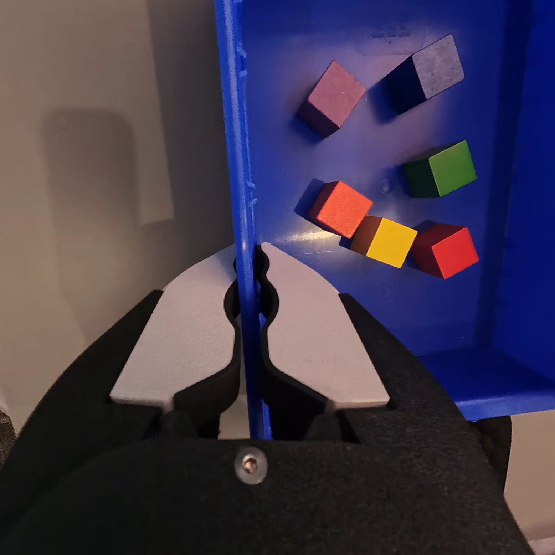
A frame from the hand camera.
### How much more remote from the camera is the surface at (387,37) than the surface at (66,511)? Give it in cm.
13.1

### How far would I have to move to get from the surface at (320,383) to the surface at (131,100) in a straight line? Give it in cm.
18.4

### Compute the depth of the surface at (347,25) in camera coordinates. Give it in cm.
16.8

### Could you check if the surface at (490,148) is closer to the camera than 40 cm?
Yes.

### between the surface at (267,289) and the surface at (320,383) which is further from camera
surface at (267,289)

### Tell me the distance from the camera to the surface at (131,100). Give it in cm.
15.8

### What distance separates the surface at (66,511) from the surface at (267,289)? Give it in cm.
7.3

### what is distance between the surface at (490,148) and the surface at (387,37)
Give it in cm.
10.1

